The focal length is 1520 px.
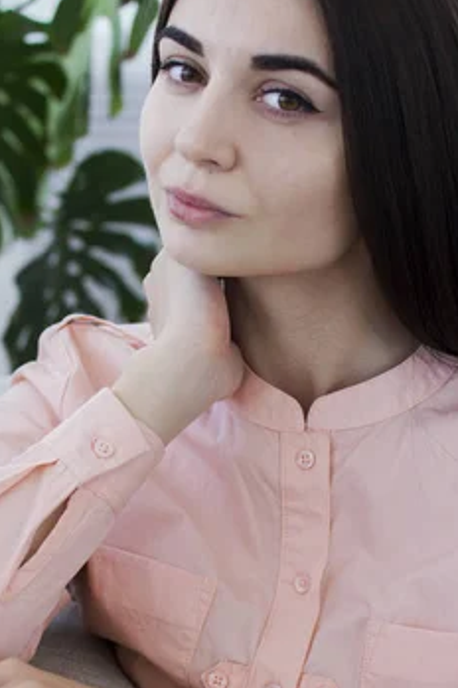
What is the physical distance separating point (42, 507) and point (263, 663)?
0.21 meters

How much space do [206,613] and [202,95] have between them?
387 millimetres

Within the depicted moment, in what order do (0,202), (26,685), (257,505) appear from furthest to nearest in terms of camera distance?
(0,202) > (257,505) > (26,685)

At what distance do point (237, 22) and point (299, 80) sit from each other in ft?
0.20

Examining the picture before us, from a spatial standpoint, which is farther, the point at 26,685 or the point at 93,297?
the point at 93,297

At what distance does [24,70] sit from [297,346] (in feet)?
4.07

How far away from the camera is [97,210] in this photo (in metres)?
2.59

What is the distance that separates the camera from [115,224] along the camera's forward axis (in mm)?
2629

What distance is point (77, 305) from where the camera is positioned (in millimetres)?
2648

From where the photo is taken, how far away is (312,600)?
3.70 ft

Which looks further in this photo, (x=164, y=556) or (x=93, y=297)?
(x=93, y=297)

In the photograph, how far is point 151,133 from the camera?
1119mm

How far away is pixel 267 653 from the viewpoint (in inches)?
44.1

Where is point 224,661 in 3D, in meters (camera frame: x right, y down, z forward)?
(0.00, 0.24, 1.14)

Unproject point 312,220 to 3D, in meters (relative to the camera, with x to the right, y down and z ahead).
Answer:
(0.06, -0.09, 1.07)

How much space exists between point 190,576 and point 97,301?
1699 mm

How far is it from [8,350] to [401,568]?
62.4 inches

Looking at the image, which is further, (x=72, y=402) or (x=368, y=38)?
(x=72, y=402)

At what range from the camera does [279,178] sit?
1.06 m

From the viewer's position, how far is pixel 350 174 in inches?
41.6

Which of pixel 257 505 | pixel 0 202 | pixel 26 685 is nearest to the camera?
pixel 26 685

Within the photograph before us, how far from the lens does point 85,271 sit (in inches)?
103

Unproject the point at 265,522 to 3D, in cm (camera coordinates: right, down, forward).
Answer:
(3, 14, 117)
